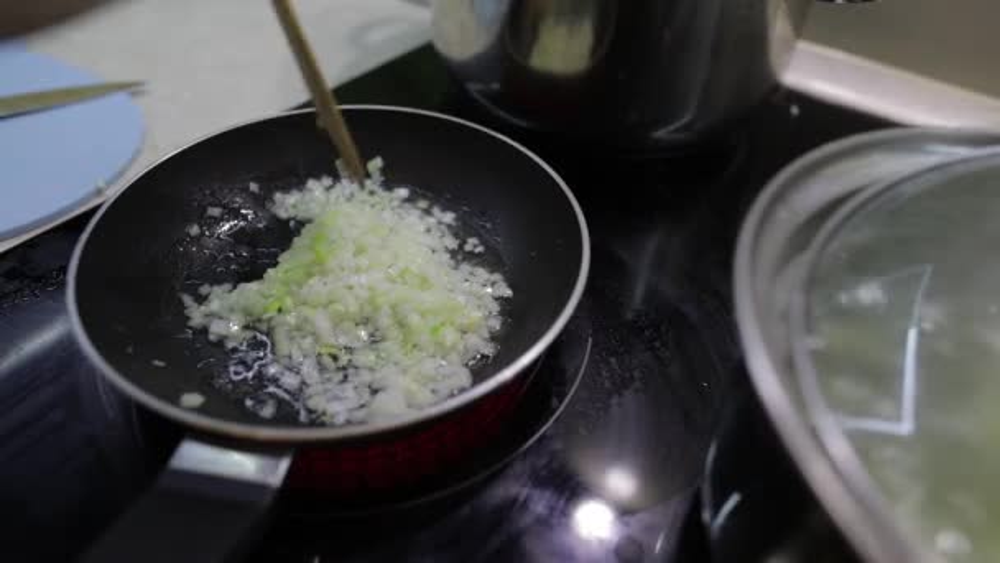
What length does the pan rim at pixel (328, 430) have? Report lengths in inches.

about 9.1 inches

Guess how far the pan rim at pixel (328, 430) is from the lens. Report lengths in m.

about 0.431 meters

